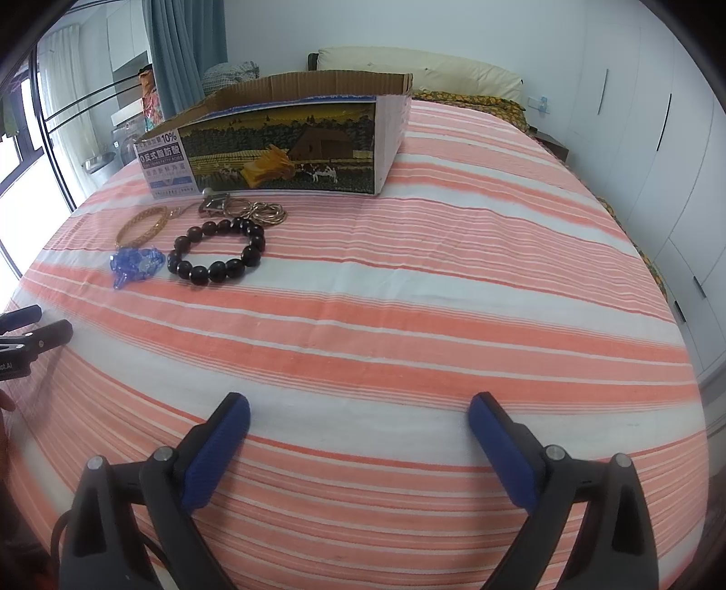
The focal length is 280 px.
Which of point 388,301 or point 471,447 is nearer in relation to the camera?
point 471,447

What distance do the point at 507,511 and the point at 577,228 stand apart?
10.11 inches

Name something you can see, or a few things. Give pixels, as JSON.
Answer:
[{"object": "black bead bracelet", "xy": [218, 252]}]

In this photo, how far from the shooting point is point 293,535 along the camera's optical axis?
7.8cm

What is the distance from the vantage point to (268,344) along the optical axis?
0.428 feet

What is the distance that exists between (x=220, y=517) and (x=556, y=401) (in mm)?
161

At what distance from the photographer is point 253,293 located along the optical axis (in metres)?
0.151

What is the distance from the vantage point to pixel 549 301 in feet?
0.479

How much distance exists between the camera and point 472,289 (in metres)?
0.151

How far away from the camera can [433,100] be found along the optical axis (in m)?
1.544

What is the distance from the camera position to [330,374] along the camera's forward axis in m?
0.121

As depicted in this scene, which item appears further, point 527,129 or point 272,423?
point 527,129

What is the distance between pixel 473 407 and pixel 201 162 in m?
0.288

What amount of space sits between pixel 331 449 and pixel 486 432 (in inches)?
2.35

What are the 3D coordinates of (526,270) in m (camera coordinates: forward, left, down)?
(0.163, -0.114, -0.029)

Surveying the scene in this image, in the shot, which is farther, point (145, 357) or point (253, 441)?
point (145, 357)

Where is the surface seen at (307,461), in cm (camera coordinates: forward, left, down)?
(9.7, 2.0, 5.8)

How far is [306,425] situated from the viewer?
0.107 meters
